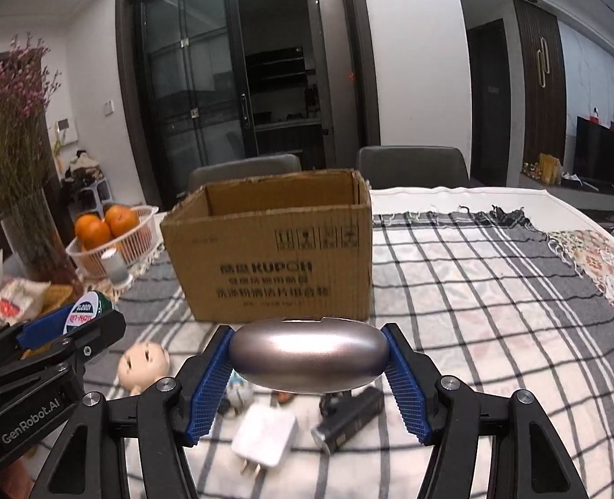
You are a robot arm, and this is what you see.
<question>which is deeper the spot at pixel column 362, row 47 or the spot at pixel column 317, row 74</question>
<answer>the spot at pixel column 317, row 74</answer>
<question>which is deeper the spot at pixel column 190, row 372 or the spot at pixel column 238, row 42</question>
<answer>the spot at pixel column 238, row 42</answer>
<question>which is deeper the spot at pixel column 110, row 83 or the spot at pixel column 532, row 239</question>
<answer>the spot at pixel column 110, row 83</answer>
<question>Less than 2.9 feet from the camera: is that where the spot at pixel column 184, row 130 is? True or false?</question>
<answer>false</answer>
<question>How far do you reckon the spot at pixel column 532, row 239 is from the spot at pixel column 110, row 83? Use feet.</question>
<answer>7.3 feet</answer>
